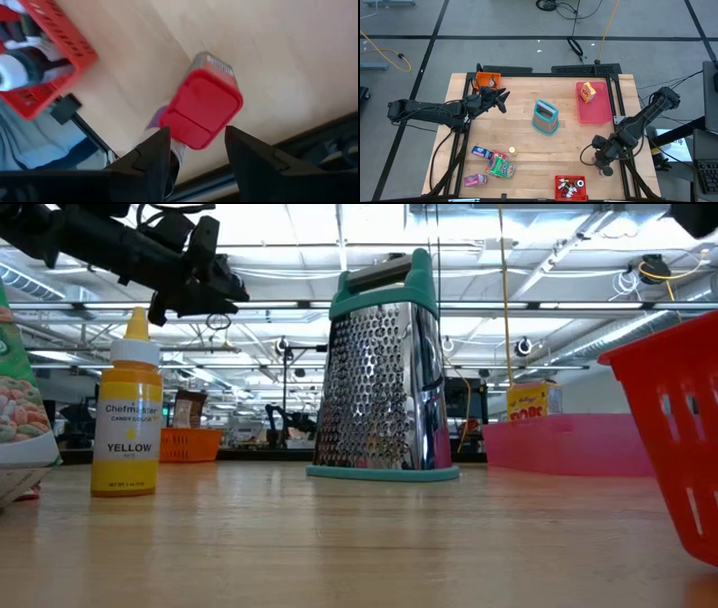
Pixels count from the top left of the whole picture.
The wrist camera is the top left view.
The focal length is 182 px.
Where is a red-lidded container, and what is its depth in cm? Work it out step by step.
Position in the image: (204, 106)
Opposite edges: (178, 88), (231, 119)
Apparent span = √((231 − 178)² + (119 − 88)²) = 61 px
Actual span ≈ 4.7 cm
Distance = focal length × actual span ÷ apparent span = 182 × 4.7 ÷ 61 = 14.0 cm
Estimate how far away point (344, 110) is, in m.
0.200
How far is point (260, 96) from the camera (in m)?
0.210
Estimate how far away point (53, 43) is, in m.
0.185
